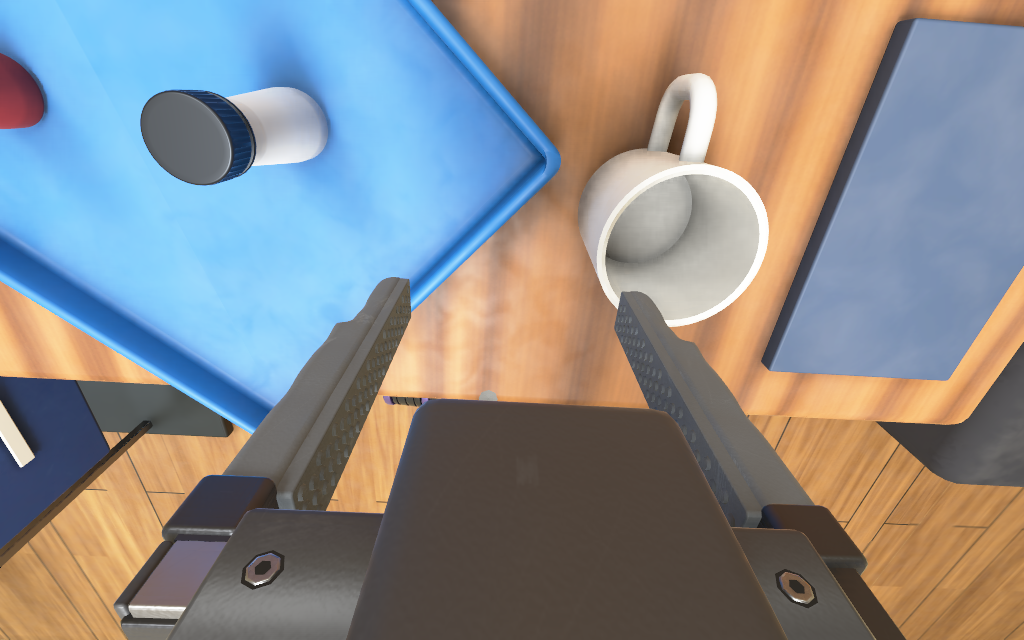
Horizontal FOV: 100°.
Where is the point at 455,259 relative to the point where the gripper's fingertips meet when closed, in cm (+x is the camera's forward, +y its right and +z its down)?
(9.0, -3.5, -3.0)

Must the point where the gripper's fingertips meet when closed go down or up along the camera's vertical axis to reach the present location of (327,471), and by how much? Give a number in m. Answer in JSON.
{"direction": "down", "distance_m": 0.038}

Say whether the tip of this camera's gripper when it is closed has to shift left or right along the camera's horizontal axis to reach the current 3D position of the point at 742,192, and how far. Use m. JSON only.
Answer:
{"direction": "right", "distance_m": 0.102}

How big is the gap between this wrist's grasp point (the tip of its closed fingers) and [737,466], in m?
0.099

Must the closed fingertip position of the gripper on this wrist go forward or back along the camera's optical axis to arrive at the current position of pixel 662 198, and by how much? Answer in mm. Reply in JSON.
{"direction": "forward", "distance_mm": 101}

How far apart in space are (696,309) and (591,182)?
0.318ft

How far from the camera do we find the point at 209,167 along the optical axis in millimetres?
168

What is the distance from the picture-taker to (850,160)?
25.6cm

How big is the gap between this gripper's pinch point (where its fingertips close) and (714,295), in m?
0.117

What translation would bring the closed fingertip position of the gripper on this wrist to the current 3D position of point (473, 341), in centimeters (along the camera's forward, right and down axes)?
(15.6, -3.0, 2.3)

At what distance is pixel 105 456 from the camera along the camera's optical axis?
1.136 m

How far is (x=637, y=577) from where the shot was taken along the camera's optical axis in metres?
0.033

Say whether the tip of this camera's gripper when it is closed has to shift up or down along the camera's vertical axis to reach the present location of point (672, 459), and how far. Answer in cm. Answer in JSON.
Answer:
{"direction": "down", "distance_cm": 2.1}

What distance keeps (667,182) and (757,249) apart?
0.083 metres

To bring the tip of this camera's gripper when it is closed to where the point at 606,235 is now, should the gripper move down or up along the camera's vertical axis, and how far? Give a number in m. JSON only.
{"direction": "up", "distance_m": 0.033}

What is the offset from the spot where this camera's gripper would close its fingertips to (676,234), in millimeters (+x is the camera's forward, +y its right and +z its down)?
(112, 106, -50)

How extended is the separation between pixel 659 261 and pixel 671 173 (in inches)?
4.02

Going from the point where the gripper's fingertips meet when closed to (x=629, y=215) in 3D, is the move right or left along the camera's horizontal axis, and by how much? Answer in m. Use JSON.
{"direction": "right", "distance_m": 0.074}

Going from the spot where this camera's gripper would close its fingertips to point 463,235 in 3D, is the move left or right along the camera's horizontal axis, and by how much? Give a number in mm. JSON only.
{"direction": "left", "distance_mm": 32}

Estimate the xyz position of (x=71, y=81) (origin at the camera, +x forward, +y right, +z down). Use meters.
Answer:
(0.237, -0.244, -0.132)
